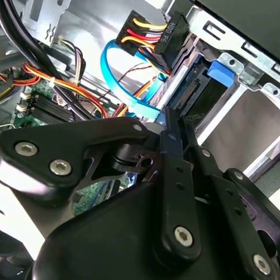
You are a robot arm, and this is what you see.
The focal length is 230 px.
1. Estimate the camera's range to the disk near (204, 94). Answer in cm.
About 15.5cm.
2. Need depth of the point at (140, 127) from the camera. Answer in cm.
About 11.4cm.
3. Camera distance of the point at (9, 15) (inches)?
About 6.7in.
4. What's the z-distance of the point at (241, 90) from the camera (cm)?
About 14.9cm.
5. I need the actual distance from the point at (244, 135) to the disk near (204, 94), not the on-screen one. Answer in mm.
About 102mm.
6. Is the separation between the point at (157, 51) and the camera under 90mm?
Nope.
